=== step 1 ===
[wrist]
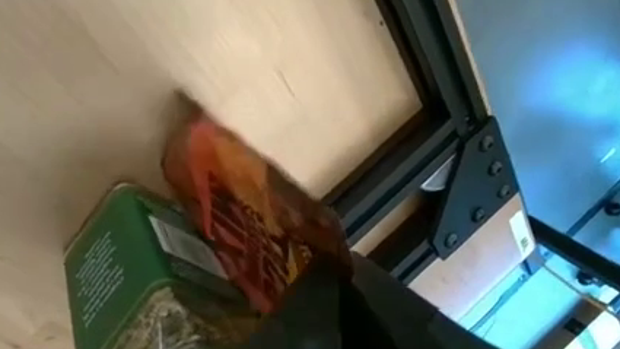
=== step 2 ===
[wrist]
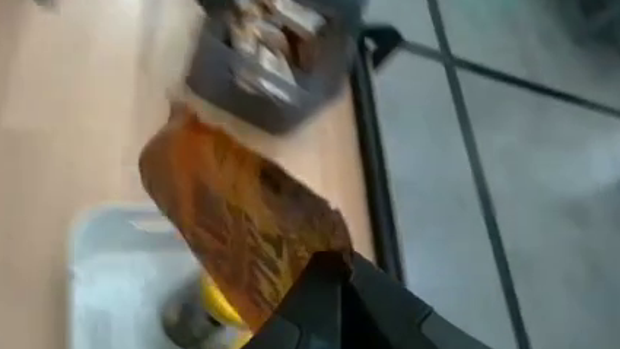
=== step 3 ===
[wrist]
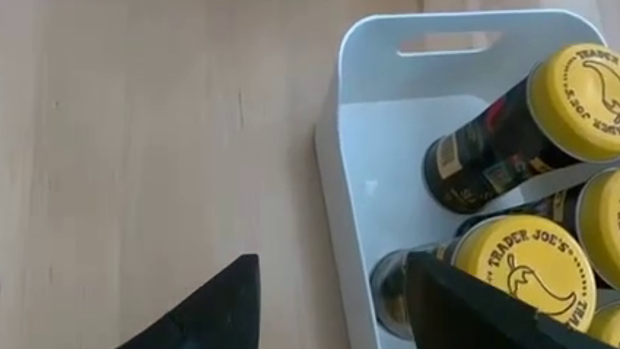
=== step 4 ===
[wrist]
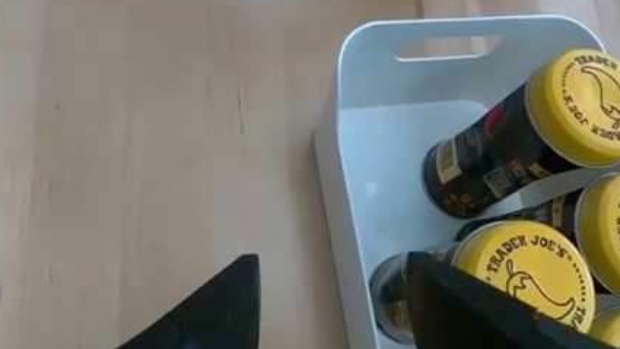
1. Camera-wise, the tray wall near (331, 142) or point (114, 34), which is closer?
tray wall near (331, 142)
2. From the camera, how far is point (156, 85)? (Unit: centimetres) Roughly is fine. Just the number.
28
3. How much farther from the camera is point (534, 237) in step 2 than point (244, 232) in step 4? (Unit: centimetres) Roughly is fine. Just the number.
183
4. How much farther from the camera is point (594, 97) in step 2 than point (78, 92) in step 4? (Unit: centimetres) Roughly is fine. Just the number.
272
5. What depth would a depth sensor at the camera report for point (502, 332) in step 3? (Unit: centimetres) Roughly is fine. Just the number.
7
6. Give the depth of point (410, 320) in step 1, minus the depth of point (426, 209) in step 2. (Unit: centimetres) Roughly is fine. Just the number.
-176
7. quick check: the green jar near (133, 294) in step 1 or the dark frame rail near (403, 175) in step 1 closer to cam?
green jar
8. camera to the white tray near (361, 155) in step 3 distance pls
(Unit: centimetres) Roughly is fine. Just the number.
28
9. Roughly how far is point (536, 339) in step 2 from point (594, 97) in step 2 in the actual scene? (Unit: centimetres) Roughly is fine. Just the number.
182
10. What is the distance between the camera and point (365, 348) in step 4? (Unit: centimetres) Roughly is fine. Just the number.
22
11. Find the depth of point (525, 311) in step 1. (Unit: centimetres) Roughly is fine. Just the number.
242
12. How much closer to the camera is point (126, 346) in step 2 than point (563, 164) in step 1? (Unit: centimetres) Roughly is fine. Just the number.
168
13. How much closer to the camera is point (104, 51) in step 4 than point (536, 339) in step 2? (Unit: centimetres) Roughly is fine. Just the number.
154
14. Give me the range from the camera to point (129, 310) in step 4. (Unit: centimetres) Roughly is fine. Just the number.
24
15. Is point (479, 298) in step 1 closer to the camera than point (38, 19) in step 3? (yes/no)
no
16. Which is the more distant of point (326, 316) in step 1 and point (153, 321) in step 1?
point (153, 321) in step 1
